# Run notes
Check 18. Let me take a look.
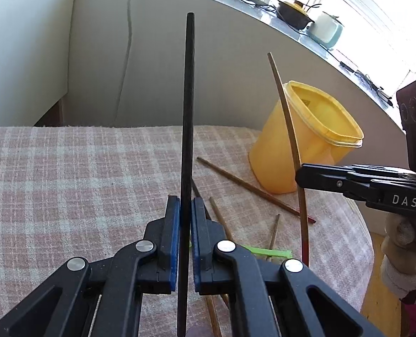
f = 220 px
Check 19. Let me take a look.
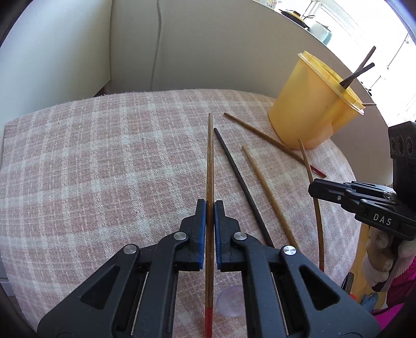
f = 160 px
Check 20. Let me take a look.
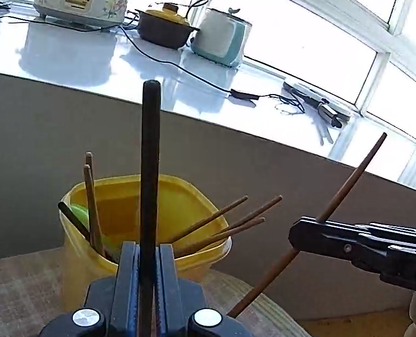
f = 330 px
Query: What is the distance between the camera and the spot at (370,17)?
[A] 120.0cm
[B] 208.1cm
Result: A
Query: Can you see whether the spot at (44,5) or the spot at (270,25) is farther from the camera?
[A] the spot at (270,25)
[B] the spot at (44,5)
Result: A
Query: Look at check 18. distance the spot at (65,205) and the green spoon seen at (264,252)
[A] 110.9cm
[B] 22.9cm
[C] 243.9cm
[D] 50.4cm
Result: B
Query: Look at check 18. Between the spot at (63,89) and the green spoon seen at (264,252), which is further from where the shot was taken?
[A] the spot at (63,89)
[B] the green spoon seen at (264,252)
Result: A
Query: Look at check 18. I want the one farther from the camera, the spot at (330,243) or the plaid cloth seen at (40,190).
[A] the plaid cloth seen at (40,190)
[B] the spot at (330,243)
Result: B
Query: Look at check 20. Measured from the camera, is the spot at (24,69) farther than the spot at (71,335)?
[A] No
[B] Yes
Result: B
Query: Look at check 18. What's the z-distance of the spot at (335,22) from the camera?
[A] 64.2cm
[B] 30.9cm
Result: A
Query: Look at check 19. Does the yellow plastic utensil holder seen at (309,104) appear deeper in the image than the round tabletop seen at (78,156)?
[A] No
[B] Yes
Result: B
